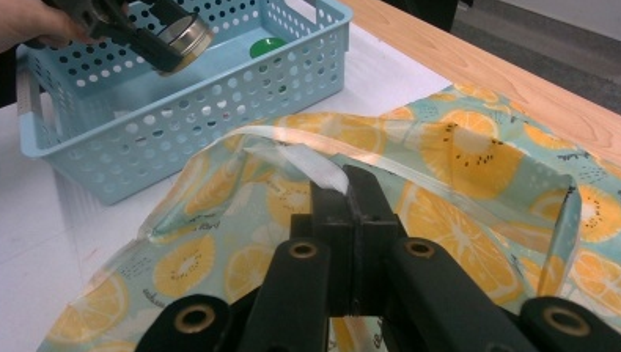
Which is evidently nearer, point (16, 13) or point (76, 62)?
point (16, 13)

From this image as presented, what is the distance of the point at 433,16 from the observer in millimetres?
1325

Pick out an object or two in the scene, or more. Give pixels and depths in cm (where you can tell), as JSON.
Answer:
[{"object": "tin", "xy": [189, 35], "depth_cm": 30.7}, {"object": "printed fabric", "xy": [481, 183]}, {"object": "basket", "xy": [214, 106], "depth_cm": 29.4}]

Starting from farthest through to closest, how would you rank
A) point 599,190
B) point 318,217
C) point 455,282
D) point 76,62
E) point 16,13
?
1. point 76,62
2. point 16,13
3. point 599,190
4. point 318,217
5. point 455,282

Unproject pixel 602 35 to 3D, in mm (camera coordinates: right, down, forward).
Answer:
(1115, -537, 1299)

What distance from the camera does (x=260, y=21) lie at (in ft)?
1.564

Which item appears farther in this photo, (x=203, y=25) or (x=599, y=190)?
(x=203, y=25)

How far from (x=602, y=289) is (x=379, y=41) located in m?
0.337

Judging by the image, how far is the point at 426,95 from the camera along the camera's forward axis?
358 millimetres

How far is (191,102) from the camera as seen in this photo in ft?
0.917

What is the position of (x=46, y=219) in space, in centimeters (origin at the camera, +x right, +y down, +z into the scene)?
(-24.3, 4.0, 31.0)

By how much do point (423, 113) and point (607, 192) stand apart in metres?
0.152

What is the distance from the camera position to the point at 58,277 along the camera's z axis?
0.271 meters

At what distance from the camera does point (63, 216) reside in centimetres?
31.0

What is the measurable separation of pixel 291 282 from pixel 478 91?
0.352 meters

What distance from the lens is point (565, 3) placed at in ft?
4.460

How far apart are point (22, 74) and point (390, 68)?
37.2 cm

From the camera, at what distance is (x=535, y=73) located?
4.367 feet
